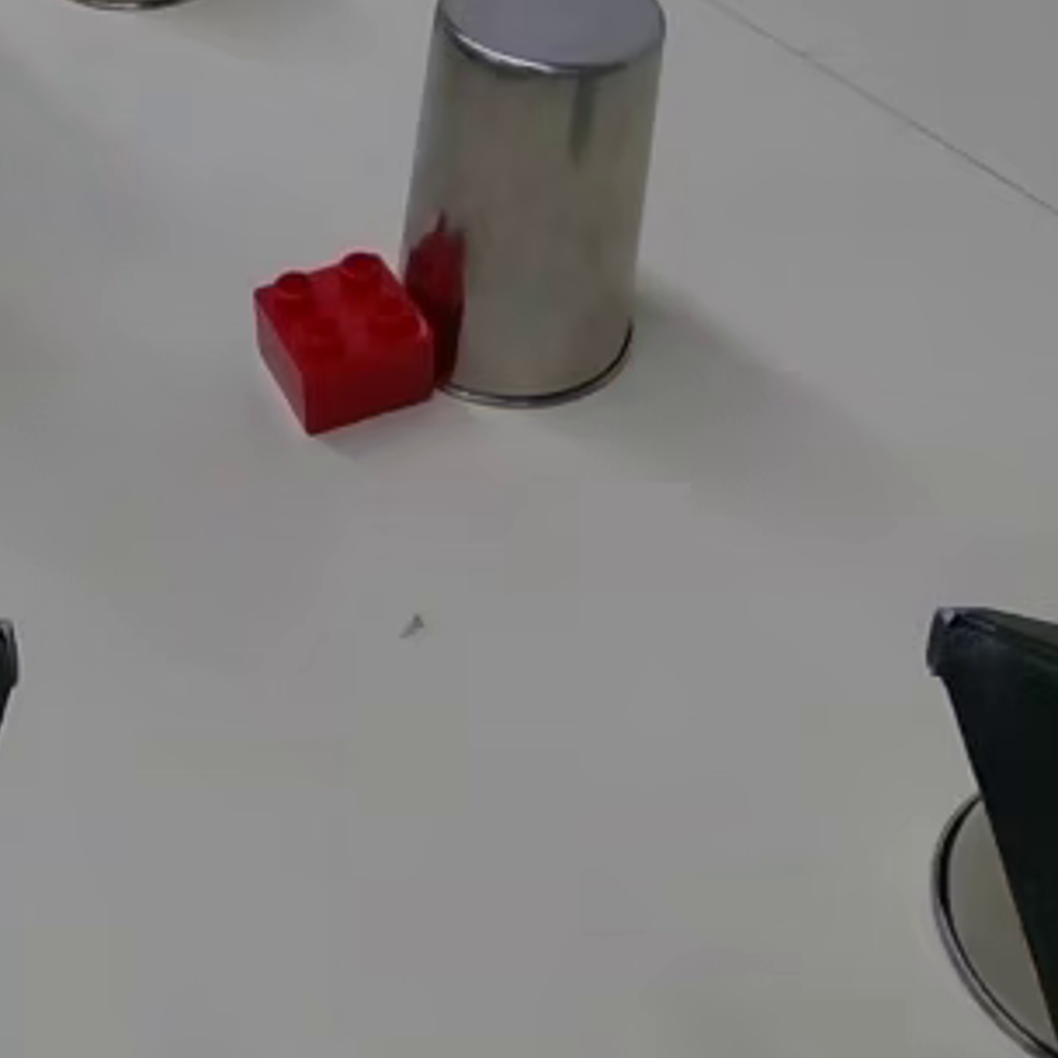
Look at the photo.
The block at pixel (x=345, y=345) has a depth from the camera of 289 mm.
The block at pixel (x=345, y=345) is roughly 34 mm across.
